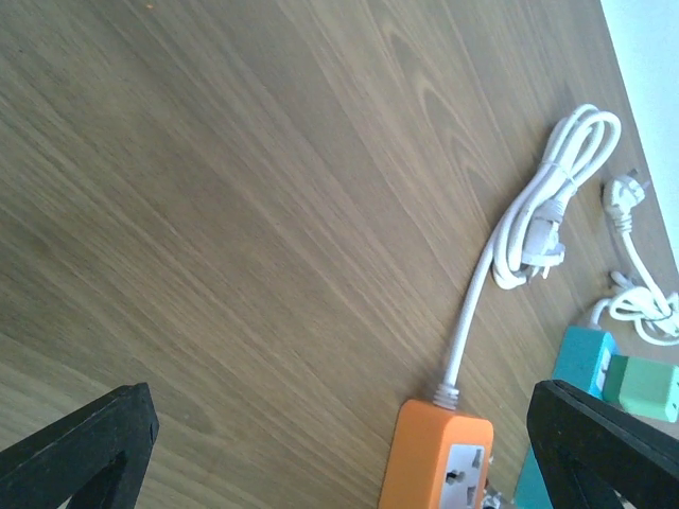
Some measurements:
From the camera's view, a person staring at the teal power strip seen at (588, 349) hears 'look at the plug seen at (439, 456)'. Which way do they turn, right or left?
Left.
After a quarter turn clockwise, is the plug below or above the teal power strip?
Above.
To bring the camera into contact with one of the teal power strip or the plug, which needs more travel?
The teal power strip.
If the arm drove the camera straight at either of the plug or the teal power strip at the same speed, which would leave less time to stop before impact?
The plug.
